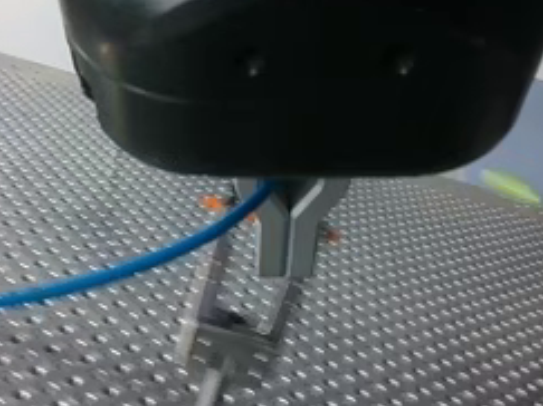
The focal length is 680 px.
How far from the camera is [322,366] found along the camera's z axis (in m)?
0.424

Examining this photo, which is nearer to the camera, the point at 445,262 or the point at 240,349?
the point at 240,349

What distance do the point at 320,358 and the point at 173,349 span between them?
0.097 m

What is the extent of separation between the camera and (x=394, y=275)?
568mm

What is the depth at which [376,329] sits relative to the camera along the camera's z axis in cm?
48.4

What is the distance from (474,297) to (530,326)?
4.7 cm

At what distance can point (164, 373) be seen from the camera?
1.236 ft

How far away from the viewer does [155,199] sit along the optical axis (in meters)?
0.581

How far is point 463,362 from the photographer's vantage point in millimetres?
477

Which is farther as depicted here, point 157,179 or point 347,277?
point 157,179

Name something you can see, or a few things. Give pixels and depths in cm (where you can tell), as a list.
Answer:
- blue cable [32,293]
- clip [233,333]: 21.8 cm

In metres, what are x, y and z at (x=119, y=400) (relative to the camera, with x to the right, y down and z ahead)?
(-0.079, 0.103, 0.347)

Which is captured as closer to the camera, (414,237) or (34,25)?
(414,237)

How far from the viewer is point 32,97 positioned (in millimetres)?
734

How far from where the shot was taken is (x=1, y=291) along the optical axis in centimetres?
40.3

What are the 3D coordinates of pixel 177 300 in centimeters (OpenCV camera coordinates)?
(-6.3, 6.5, 44.8)

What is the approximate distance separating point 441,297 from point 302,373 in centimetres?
18.8

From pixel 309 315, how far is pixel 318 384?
76mm
